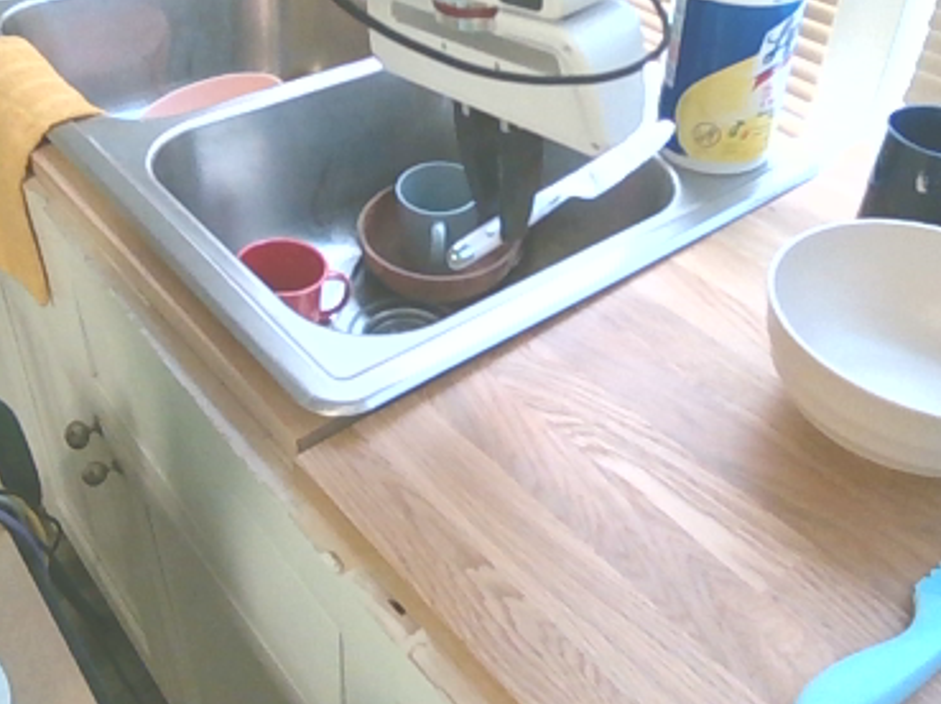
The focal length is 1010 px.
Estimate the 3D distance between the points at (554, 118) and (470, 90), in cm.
6.8
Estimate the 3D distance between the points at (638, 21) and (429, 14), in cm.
13.6
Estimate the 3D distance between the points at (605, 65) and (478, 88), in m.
0.101
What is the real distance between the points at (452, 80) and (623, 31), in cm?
12.6
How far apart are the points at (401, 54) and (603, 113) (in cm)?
16.8
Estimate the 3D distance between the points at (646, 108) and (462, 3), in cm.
11.2
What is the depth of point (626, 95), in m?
0.510
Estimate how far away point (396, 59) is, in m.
0.636
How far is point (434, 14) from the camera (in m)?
0.586
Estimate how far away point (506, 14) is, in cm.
51.5
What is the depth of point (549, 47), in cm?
52.0
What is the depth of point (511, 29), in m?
0.538
